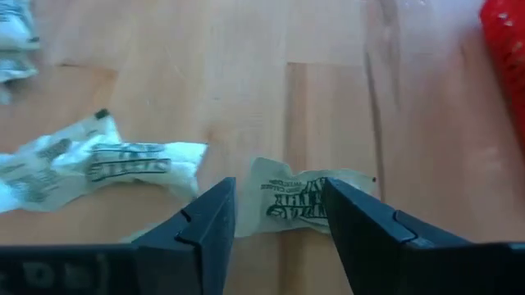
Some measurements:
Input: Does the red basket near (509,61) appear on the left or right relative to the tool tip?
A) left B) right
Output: B) right
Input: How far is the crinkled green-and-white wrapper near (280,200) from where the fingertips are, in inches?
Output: 0.2 in
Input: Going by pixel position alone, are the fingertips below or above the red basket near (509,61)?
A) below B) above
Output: A) below
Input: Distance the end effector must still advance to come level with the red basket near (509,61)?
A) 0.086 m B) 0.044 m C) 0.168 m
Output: B) 0.044 m
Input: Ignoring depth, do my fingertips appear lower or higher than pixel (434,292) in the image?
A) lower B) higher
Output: B) higher
